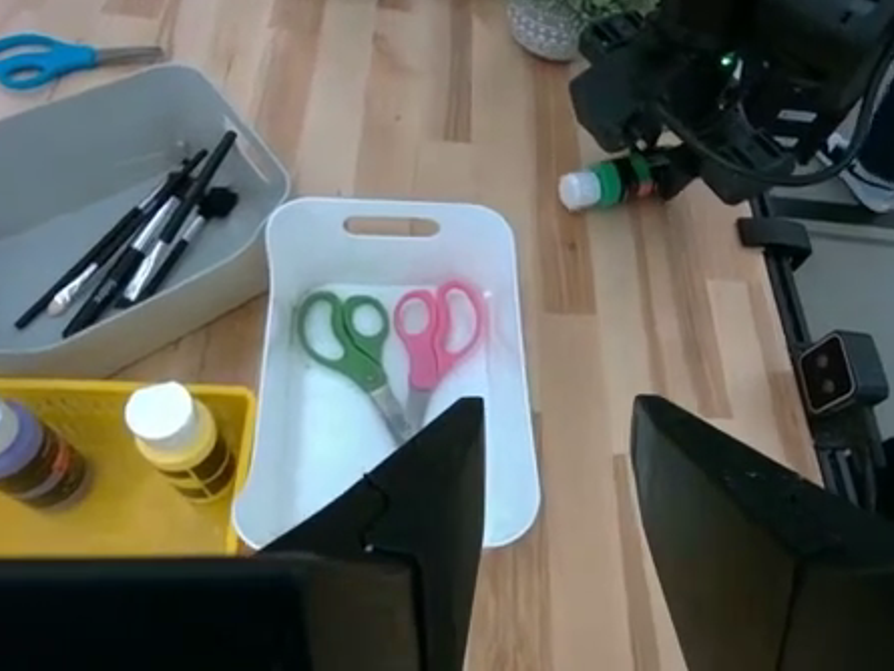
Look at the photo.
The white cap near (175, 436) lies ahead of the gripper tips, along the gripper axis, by 14.5 cm.
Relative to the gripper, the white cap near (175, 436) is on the left.
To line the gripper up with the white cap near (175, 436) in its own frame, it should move 15.3 cm left and 8.8 cm down.
